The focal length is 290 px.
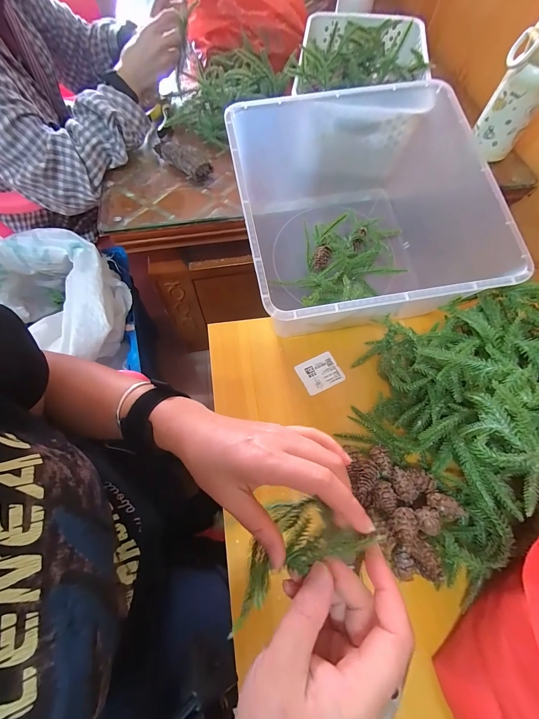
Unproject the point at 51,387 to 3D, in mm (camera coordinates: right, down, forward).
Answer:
(-206, 27, 264)

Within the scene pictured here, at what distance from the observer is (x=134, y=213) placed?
0.499m

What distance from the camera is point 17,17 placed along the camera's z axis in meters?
0.558

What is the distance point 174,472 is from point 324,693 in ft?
1.050

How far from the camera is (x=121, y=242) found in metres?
0.513

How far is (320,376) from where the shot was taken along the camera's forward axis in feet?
1.378

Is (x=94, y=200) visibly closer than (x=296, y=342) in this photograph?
No

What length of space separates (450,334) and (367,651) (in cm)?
33.5

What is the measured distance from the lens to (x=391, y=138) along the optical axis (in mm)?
472

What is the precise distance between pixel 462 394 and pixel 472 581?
0.197m

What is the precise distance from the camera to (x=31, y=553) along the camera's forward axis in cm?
16.7

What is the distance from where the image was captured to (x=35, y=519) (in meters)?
0.173

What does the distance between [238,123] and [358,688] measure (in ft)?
1.762

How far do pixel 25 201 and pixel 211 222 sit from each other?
41.5 cm

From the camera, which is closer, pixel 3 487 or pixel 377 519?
pixel 3 487

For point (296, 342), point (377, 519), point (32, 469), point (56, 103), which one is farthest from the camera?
point (56, 103)

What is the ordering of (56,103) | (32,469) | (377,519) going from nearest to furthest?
(32,469) → (377,519) → (56,103)

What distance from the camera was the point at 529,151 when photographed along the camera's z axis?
0.584m

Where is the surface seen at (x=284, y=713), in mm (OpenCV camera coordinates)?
(7, 175, 142)

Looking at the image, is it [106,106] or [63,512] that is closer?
[63,512]

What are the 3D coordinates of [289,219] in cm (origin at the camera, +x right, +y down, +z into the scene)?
(3.2, -23.8, 50.6)

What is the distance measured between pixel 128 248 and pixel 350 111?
1.360ft

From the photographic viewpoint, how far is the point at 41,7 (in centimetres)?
59.6
